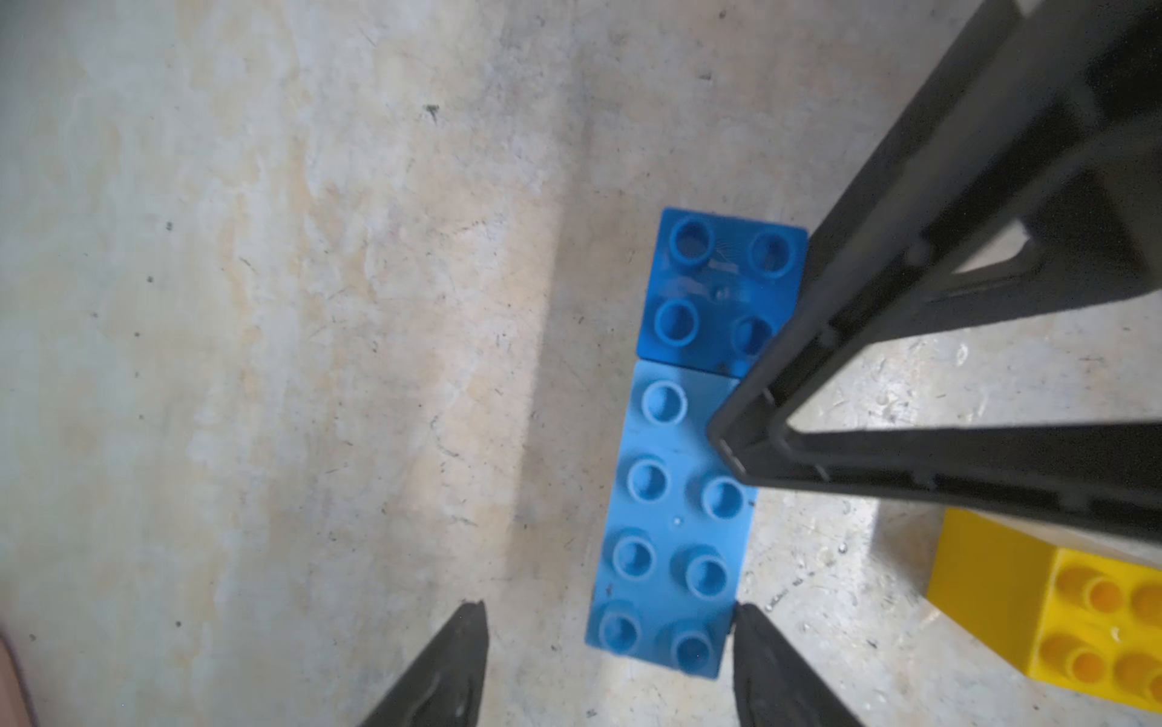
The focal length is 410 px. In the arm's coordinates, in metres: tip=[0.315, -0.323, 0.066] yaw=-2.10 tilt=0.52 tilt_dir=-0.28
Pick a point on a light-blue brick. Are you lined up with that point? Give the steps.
Light-blue brick: at (673, 535)
Where the gripper would land: (595, 614)
Error right in the image ≈ 0.018 m
Error up in the image ≈ 0.019 m
Image right, in the arm's axes = (cos(yaw), sin(yaw)) = (cos(-2.10), sin(-2.10)) = (-0.505, -0.863)
Image up, in the arm's axes = (-sin(yaw), cos(yaw)) = (0.863, -0.505)
Move = error right × image right + error up × image up = 0.018 × (-0.505, -0.863) + 0.019 × (0.863, -0.505) = (0.007, -0.025) m
Goal = tip + move = (0.315, -0.323) + (0.007, -0.025) = (0.322, -0.348) m
Distance to move = √(0.007² + (-0.025)²) = 0.026 m
Lined up (within 0.02 m)? 0.026 ≥ 0.02, so no
